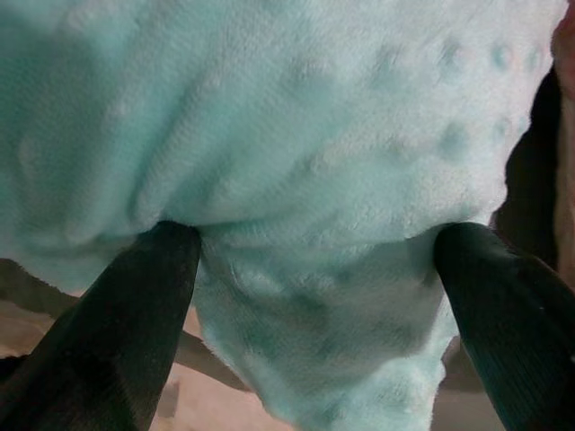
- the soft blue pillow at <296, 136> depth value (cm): 7.3
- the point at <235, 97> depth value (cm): 6.9
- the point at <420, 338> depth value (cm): 10.5
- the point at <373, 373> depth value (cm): 10.5
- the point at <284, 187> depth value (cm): 7.8
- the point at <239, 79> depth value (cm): 6.7
